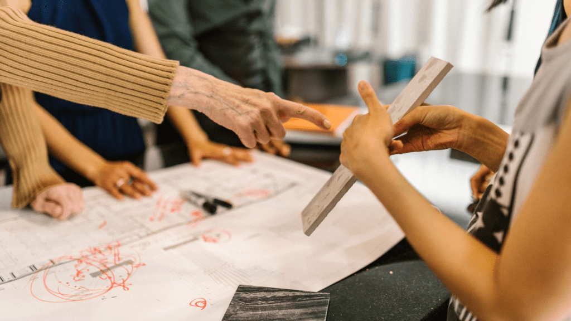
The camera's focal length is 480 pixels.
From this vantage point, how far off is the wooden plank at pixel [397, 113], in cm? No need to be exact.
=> Around 63 centimetres
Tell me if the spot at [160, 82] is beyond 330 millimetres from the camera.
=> Yep
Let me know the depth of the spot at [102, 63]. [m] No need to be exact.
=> Around 0.74 metres
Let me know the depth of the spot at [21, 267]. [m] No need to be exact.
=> Around 0.68 metres
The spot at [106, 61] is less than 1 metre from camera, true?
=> Yep
